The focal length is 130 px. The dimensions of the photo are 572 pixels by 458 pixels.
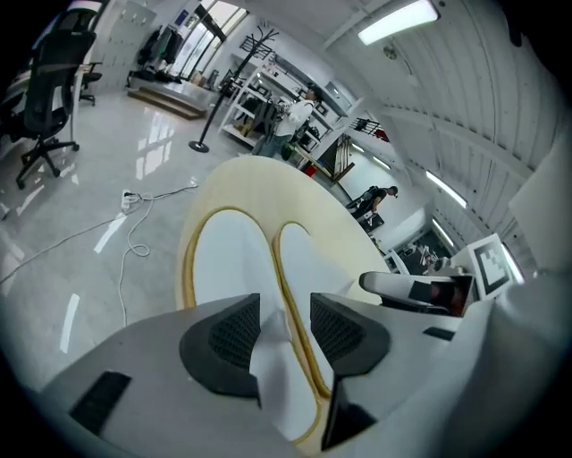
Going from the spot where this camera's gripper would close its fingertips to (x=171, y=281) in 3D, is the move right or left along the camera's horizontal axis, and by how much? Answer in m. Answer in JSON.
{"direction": "left", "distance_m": 0.719}

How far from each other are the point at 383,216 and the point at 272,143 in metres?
5.02

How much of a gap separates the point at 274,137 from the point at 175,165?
4.852 ft

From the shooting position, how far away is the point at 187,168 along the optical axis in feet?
4.04

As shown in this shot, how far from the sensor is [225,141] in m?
2.23

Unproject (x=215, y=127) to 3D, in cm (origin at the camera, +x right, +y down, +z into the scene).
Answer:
(-156.9, -225.9, 234.3)

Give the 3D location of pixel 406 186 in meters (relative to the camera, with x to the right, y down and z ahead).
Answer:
(4.736, -1.749, 4.235)

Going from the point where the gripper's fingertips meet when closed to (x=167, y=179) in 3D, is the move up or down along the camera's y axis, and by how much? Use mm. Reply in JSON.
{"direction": "up", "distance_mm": 539}

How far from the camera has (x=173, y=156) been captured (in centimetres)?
118.4

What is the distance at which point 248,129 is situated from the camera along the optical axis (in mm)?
2299

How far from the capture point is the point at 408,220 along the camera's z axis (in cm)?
402.1

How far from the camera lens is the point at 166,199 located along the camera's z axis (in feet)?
2.95

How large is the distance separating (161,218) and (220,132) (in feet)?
8.29

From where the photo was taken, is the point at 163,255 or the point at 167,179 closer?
the point at 163,255

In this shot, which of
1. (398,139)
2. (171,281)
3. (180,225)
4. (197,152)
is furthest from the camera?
(398,139)

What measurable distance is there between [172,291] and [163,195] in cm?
79.7

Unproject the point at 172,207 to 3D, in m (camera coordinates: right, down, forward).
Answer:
(-0.940, -0.191, 0.910)

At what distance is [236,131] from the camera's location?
2.39m

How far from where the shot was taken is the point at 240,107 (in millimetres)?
2049

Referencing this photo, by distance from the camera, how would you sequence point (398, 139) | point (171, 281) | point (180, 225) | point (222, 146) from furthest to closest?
point (398, 139) → point (222, 146) → point (180, 225) → point (171, 281)

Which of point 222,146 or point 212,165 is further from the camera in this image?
point 222,146

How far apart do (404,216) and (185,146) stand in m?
6.40

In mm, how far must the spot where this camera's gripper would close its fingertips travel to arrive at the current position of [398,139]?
5125

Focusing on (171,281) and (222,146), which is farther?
(222,146)

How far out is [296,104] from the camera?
156.5cm

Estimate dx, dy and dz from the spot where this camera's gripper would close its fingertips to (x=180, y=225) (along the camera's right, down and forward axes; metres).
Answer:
(-0.825, -0.087, 0.773)

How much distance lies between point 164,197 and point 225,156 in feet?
4.52
